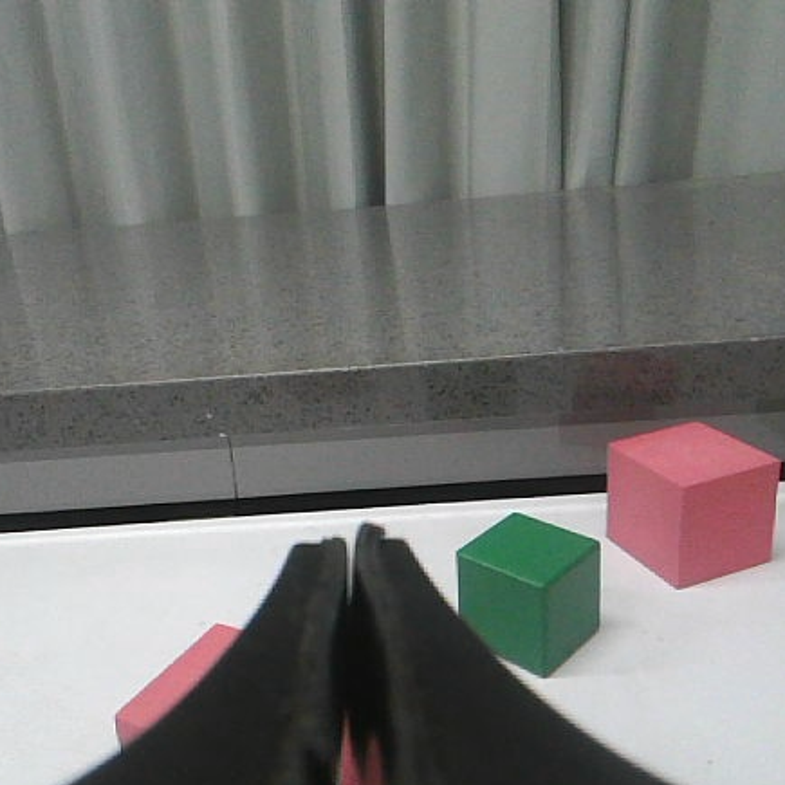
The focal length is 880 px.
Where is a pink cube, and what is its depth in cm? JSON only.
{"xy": [690, 488], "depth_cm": 44.2}
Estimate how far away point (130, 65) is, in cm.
112.2
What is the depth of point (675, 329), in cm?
55.8
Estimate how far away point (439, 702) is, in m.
0.077
